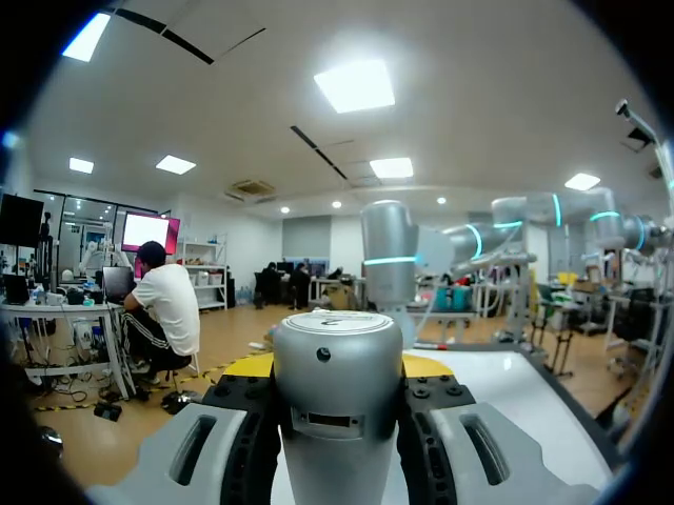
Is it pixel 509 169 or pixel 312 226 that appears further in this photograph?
pixel 312 226

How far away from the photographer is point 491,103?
1397 mm

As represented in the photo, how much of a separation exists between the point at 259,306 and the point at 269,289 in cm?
64.7

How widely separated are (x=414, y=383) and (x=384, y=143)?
9.745 feet

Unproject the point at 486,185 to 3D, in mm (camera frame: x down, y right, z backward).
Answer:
(-1371, 2626, -3311)

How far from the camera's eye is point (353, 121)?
2116 mm

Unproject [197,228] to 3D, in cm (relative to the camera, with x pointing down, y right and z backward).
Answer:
(-68.6, -314.1, -407.1)

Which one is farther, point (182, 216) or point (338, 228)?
point (338, 228)

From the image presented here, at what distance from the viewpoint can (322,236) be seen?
5.545 meters

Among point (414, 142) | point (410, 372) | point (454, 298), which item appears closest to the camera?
point (410, 372)

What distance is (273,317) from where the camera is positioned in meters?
4.187

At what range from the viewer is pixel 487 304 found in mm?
4002

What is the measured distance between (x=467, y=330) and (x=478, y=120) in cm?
317.3

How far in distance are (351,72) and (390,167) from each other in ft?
6.664

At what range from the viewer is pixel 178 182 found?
10.701ft

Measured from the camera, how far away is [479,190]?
11.433 ft

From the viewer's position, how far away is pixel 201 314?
148.51 inches

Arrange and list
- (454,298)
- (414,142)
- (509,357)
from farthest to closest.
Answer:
(414,142) > (454,298) > (509,357)

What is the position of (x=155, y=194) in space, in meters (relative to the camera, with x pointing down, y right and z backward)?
(-1.498, -4.216, -3.538)

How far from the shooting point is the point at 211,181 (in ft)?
11.424

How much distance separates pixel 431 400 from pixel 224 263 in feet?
17.223

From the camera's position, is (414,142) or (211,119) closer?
(211,119)

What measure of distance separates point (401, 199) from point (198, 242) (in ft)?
14.315
